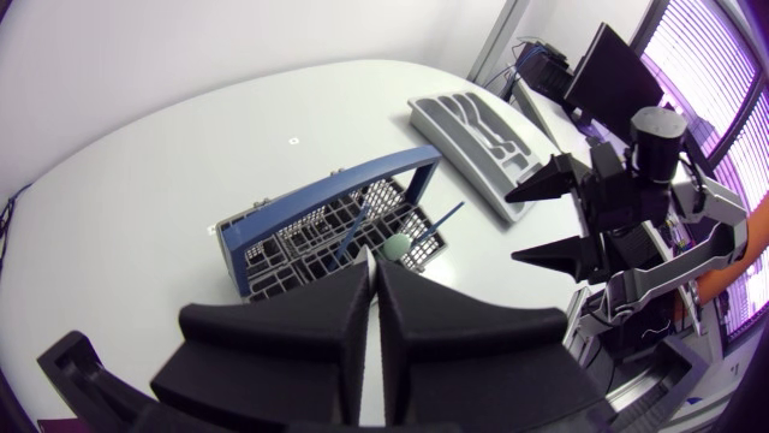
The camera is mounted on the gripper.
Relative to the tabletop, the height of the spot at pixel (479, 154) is 2.9 cm.
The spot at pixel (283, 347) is 31.9 cm above the tabletop.
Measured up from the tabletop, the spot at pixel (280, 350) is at 31.9 cm.
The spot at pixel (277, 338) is 32.0 cm above the tabletop.
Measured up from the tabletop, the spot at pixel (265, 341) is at 31.9 cm.
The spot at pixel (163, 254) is 0.0 cm above the tabletop.
